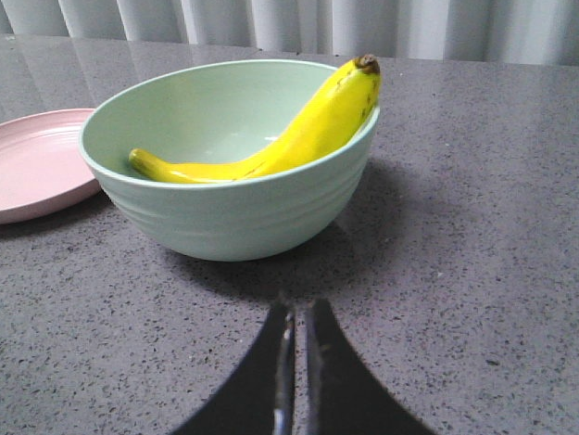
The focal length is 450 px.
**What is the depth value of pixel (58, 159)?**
about 45.9 centimetres

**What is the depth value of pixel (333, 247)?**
about 32.4 centimetres

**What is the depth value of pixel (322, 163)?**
about 23.4 centimetres

